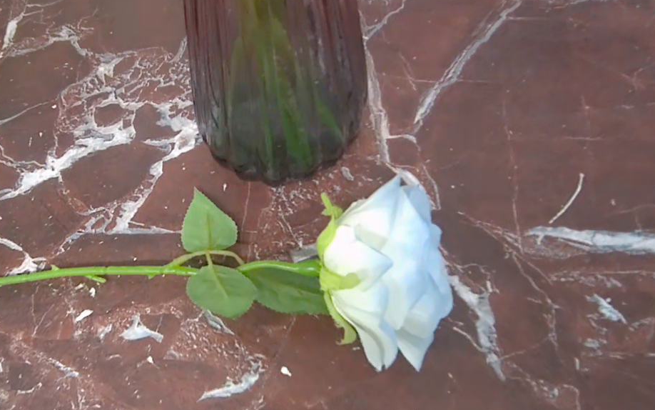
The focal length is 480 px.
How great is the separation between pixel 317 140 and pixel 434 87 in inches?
4.23

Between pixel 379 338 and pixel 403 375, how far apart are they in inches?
1.82

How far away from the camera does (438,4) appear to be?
1.234ft

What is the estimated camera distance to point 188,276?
280mm

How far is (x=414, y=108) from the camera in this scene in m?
0.337

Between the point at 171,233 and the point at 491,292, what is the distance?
178 millimetres

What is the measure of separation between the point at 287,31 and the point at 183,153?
136 millimetres

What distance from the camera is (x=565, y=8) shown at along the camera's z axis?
37.1 centimetres

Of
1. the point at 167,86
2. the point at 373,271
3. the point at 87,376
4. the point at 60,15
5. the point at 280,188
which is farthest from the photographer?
the point at 60,15

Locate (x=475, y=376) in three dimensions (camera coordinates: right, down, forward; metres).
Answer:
(0.065, 0.076, 0.269)

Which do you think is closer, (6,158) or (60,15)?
(6,158)

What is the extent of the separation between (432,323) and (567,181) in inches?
5.29

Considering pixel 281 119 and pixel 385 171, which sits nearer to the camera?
pixel 281 119

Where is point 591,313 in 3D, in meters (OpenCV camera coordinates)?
(0.118, 0.047, 0.285)

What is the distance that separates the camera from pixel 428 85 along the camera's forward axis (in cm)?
34.5

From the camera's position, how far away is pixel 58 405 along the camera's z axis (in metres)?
0.247

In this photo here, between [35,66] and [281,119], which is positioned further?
[35,66]

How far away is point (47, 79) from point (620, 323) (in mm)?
393

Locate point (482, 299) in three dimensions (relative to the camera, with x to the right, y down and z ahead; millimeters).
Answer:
(73, 44, 286)

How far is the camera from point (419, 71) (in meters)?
0.350

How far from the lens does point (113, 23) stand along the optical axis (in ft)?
1.233

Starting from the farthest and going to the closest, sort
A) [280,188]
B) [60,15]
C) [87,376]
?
[60,15], [280,188], [87,376]

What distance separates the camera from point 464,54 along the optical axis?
1.167 feet
